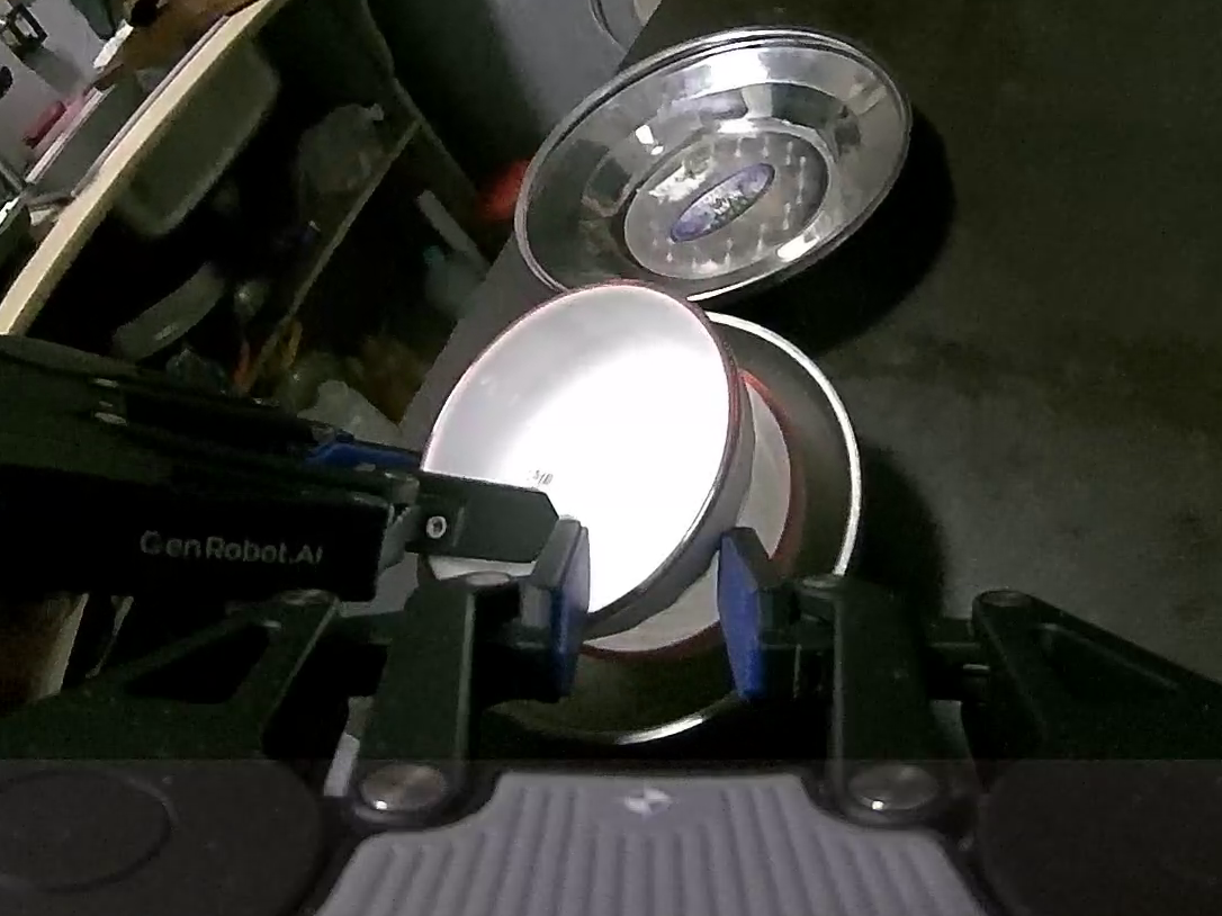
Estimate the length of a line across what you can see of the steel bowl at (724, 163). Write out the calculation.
Actual size: about 16.0 cm
Opposite edges: (525, 258), (893, 84)
Size in the image = sqrt((893 - 525)^2 + (258 - 84)^2) = 407 px
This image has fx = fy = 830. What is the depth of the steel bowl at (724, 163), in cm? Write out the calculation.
Depth = focal length * actual size / size in the image = 830 * 16.0 / 407 = 32.6 cm
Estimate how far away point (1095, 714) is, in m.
0.061
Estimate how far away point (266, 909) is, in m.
0.039
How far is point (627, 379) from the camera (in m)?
0.182
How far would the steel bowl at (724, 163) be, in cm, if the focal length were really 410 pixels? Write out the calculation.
Depth = focal length * actual size / size in the image = 410 * 16.0 / 407 = 16.1 cm
